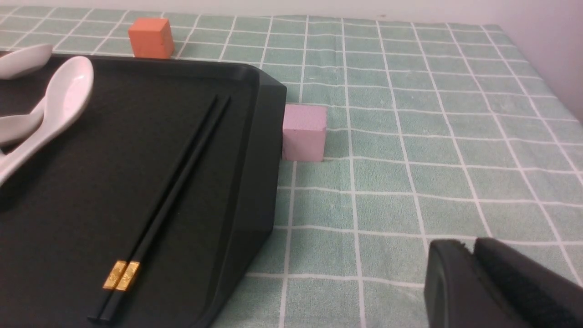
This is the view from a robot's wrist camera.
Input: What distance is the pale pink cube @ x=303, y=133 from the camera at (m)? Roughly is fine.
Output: The estimated depth of the pale pink cube @ x=303, y=133 from the camera is 0.33 m.
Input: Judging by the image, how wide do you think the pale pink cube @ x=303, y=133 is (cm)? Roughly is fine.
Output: From the image, the width of the pale pink cube @ x=303, y=133 is estimated at 3 cm.
